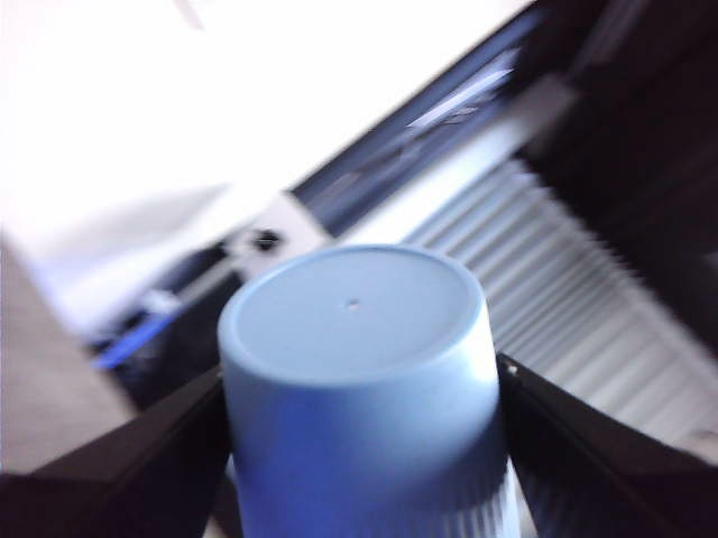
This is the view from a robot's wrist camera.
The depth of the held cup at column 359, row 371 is 0.089 m.
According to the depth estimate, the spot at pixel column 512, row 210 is 2.563 m from the camera.
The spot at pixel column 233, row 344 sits 0.099 m from the camera.
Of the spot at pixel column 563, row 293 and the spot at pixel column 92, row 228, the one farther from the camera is the spot at pixel column 563, row 293.
